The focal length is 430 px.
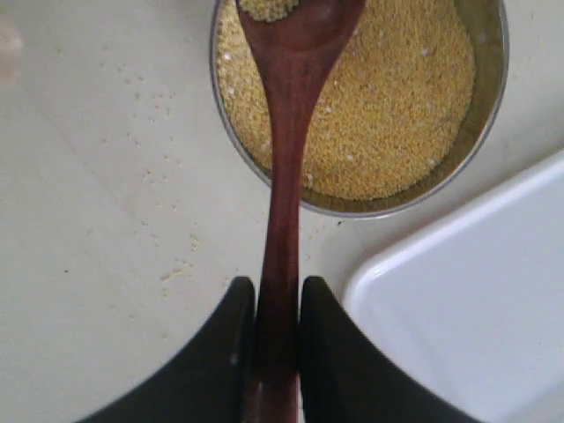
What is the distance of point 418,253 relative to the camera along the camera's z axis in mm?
289

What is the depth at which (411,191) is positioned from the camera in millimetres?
217

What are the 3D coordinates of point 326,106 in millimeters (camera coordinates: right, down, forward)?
(24, -44, 220)

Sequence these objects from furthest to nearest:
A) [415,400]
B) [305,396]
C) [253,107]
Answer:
1. [253,107]
2. [305,396]
3. [415,400]

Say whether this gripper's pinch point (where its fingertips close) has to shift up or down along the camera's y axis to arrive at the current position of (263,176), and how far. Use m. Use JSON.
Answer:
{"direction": "up", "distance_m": 0.039}

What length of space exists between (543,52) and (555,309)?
0.182 m

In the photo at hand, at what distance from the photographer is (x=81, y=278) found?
0.254 meters

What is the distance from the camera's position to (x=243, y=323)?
90 mm

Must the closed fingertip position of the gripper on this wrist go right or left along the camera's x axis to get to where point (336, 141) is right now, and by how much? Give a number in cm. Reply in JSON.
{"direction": "right", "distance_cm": 2.9}

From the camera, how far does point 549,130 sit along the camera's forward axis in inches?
11.46

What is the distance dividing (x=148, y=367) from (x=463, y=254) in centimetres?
21.7

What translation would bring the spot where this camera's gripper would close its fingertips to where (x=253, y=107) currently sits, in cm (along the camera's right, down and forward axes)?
(-1.2, -7.2, 8.3)

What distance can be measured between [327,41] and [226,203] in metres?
0.157

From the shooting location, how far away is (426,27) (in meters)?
0.220

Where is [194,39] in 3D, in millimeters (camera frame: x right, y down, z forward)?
(-47, -84, 240)

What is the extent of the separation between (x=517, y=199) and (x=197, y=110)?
21.8 centimetres

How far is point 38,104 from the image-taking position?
232 millimetres

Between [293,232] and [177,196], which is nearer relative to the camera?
[293,232]

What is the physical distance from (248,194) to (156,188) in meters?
0.054

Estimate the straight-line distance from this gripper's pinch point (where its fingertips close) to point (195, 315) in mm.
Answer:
165

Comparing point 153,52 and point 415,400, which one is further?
point 153,52

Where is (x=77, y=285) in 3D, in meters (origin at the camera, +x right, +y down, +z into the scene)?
(-0.118, 0.054, 0.254)

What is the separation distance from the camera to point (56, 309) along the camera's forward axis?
10.02 inches

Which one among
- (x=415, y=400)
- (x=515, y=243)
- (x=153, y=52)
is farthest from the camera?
(x=515, y=243)

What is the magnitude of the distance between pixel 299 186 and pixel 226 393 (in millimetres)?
59

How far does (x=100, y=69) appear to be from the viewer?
235mm

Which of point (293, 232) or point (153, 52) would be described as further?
point (153, 52)
